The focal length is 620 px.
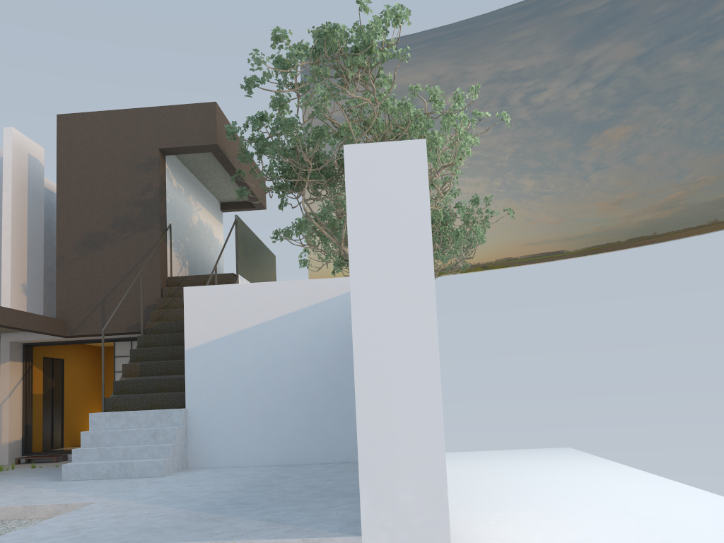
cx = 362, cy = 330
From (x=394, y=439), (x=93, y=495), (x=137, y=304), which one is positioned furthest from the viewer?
(x=137, y=304)

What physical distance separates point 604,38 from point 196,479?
18908 millimetres

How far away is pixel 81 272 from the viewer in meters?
10.2

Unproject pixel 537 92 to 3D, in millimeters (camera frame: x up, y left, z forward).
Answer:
(7733, -5720, 20323)

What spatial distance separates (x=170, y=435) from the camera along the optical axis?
7284 mm

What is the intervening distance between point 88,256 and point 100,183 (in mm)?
1232

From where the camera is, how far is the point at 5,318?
860cm

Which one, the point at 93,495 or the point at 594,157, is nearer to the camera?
the point at 93,495

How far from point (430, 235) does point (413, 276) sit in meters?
0.26

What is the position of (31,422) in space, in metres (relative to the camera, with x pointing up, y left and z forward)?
(-1.61, 5.77, 10.90)

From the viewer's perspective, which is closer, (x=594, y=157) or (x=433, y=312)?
(x=433, y=312)

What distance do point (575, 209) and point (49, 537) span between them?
18.5 m

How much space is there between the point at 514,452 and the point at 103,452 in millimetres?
10723

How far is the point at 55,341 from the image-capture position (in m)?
10.8

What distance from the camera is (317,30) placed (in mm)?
7064

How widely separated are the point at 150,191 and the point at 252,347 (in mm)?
4162

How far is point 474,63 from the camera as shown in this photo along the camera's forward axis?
2142cm

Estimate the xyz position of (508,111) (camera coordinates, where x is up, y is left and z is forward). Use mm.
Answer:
(7288, -4856, 20759)

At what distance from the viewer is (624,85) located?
1873cm

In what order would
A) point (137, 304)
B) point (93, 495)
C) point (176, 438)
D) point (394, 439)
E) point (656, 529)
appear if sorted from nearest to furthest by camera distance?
point (394, 439) < point (93, 495) < point (656, 529) < point (176, 438) < point (137, 304)

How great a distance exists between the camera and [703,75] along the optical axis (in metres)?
17.2

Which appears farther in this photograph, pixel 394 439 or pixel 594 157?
pixel 594 157

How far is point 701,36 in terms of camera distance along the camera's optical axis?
17233 millimetres
